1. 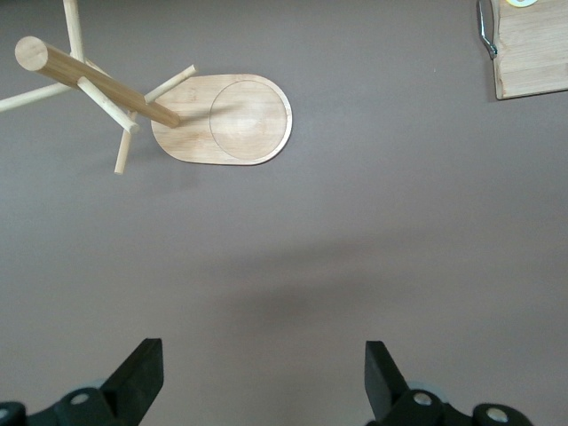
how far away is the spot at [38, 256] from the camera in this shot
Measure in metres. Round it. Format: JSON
{"answer_m": 0.57}
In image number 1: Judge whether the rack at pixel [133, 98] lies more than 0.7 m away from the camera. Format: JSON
{"answer": false}
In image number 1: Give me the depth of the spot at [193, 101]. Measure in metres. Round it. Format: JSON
{"answer_m": 0.53}
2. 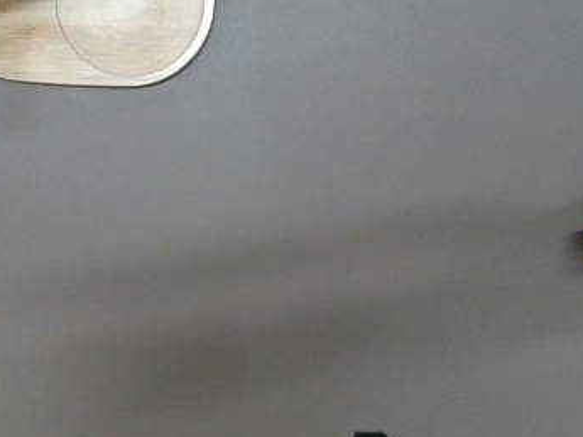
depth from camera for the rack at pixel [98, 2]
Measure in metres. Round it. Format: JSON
{"answer_m": 0.50}
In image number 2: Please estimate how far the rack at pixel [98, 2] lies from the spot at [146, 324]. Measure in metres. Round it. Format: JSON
{"answer_m": 0.27}
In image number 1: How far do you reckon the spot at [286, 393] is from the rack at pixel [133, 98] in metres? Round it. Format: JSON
{"answer_m": 0.51}
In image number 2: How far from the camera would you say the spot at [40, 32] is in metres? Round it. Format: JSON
{"answer_m": 0.50}
